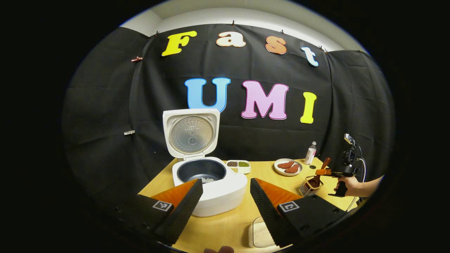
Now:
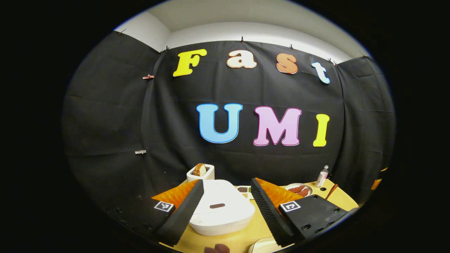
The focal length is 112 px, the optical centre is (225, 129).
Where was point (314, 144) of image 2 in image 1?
[301, 120]
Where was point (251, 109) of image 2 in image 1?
[239, 83]
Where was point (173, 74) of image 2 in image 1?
[162, 54]
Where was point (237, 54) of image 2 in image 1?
[227, 35]
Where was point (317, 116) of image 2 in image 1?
[305, 93]
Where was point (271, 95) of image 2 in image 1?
[259, 70]
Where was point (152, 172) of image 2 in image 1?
[142, 153]
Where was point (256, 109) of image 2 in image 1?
[244, 83]
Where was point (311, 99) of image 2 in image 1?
[299, 78]
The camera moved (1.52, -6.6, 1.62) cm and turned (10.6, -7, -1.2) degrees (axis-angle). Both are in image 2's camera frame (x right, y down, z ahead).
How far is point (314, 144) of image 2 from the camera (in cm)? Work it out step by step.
Match in image 1: (301, 120)
Lens distortion: too large to triangulate
Estimated depth ≈ 64.5 cm
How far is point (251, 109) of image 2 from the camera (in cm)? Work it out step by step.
Match in image 1: (239, 83)
Lens distortion: too large to triangulate
Estimated depth ≈ 73.0 cm
